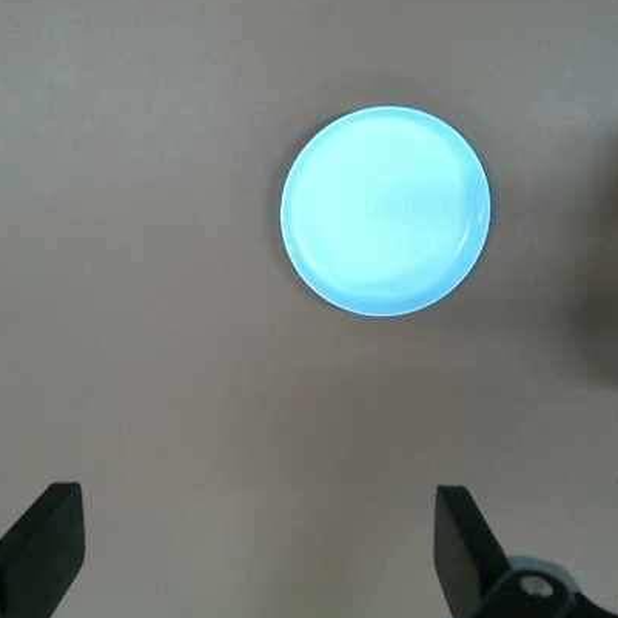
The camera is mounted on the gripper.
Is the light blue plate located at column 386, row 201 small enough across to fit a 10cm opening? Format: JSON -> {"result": false}
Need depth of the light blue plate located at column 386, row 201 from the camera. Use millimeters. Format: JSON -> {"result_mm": 539}
